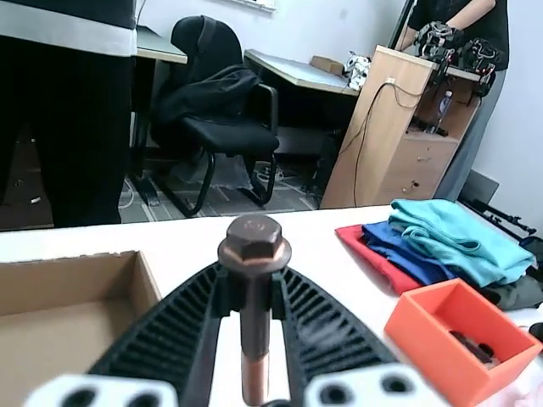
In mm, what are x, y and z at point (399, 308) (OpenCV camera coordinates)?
(128, 106, 385)

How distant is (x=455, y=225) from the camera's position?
0.546m

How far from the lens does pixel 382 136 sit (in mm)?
1755

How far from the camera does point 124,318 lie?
328 millimetres

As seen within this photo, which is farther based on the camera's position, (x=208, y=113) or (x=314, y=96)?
(x=314, y=96)

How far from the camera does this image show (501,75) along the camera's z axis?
1724 mm

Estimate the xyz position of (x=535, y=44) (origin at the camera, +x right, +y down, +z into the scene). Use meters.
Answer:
(1.387, -0.830, 2.001)

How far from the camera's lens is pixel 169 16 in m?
1.770

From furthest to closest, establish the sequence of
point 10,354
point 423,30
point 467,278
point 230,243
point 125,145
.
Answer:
point 423,30 > point 125,145 > point 467,278 > point 10,354 > point 230,243

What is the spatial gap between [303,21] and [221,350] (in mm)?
2128

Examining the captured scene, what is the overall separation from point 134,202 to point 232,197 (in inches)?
20.04

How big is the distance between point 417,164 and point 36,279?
178.6 cm

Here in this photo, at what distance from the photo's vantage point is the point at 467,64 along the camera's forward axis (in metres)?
1.623

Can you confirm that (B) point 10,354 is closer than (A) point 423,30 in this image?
Yes

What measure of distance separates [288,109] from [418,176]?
2.541 ft

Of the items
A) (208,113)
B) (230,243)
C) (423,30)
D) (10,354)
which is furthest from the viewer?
(208,113)

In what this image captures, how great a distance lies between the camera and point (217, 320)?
0.110 metres

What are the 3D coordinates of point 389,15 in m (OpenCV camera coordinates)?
(0.725, -1.156, 2.379)

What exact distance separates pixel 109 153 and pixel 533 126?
214.3cm

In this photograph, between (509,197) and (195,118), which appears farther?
(509,197)

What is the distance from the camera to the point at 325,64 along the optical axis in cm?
221.6

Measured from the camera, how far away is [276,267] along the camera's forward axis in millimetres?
116

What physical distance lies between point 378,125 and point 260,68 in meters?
0.698
